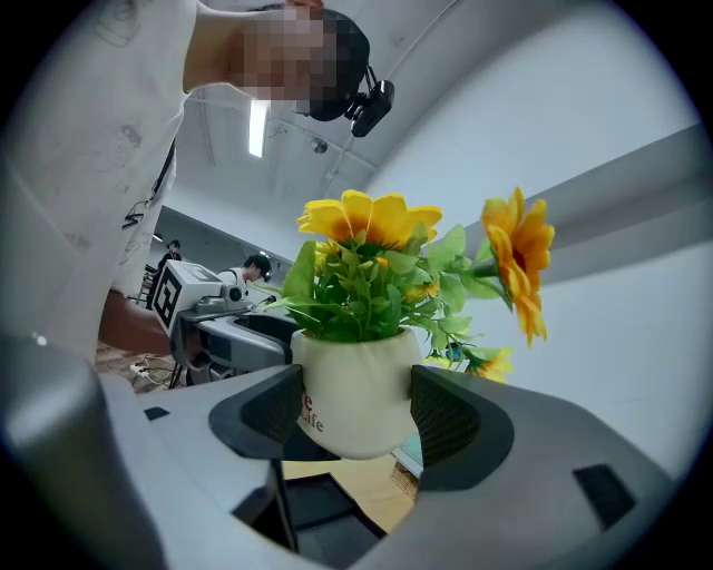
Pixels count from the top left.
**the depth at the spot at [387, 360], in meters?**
It's about 0.085 meters away.

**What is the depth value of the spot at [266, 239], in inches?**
The spot at [266, 239] sits about 108.9 inches away.

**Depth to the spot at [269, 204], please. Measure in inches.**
110.9 inches from the camera.

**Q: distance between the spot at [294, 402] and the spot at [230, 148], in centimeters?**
Approximately 343.4 centimeters.

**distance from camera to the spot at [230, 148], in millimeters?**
It's 1853 millimeters away.

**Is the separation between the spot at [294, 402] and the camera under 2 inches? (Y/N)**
N

